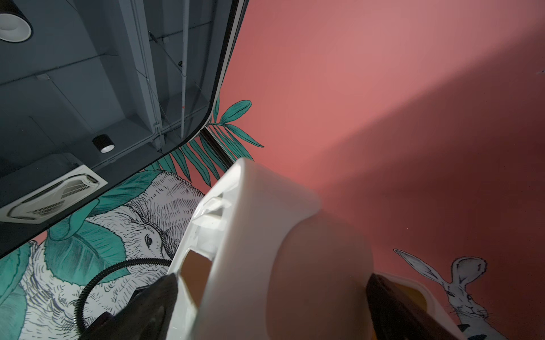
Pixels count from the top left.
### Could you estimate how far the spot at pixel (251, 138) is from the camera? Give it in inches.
The camera is 26.2 inches from the spot at pixel (251, 138).

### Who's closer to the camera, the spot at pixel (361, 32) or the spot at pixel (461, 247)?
The spot at pixel (361, 32) is nearer the lens.

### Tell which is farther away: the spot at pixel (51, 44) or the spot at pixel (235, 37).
The spot at pixel (51, 44) is deeper.

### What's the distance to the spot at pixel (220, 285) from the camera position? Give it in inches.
Close to 3.1 inches.

